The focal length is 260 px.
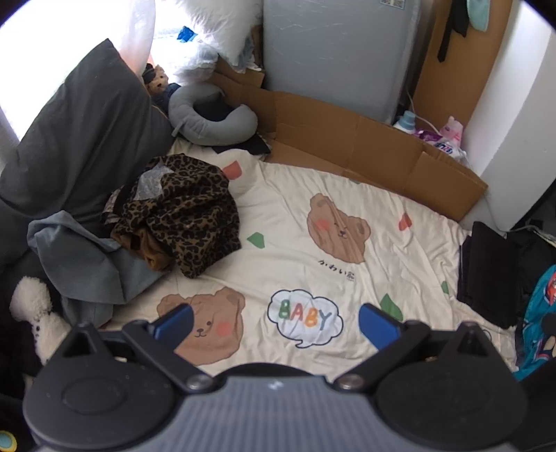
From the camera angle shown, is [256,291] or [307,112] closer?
[256,291]

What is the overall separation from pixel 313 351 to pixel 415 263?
37.6 cm

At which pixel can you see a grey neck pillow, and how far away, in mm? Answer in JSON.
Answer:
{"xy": [211, 125], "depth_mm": 712}

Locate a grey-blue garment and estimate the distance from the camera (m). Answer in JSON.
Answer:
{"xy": [90, 264], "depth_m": 0.460}

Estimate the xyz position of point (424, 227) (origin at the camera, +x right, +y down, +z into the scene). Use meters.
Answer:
(0.461, -0.055, 0.697)

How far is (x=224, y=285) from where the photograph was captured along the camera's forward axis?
61.3cm

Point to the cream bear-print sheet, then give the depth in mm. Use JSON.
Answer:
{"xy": [312, 243], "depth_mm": 673}

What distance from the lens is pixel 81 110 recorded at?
1.478 ft

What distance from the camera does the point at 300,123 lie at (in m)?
0.808

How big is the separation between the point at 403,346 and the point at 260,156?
843mm

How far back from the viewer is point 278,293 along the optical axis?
0.603 metres

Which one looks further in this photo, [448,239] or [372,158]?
[372,158]

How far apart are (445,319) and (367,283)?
244mm

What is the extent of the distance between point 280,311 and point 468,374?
21.57 inches

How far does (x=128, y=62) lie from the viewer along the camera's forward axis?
1.757ft

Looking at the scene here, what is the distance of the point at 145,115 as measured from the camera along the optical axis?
62.3cm

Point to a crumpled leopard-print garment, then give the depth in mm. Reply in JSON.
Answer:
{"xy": [184, 215], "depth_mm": 558}

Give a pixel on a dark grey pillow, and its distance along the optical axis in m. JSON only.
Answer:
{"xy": [80, 138], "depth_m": 0.476}

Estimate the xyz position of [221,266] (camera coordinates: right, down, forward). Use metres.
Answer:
(-0.138, 0.052, 0.639)

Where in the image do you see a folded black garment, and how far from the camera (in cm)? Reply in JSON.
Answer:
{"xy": [493, 274], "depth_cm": 57.4}

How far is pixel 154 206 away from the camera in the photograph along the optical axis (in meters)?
0.530

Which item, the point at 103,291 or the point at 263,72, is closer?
the point at 103,291

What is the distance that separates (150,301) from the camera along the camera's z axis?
0.582 meters
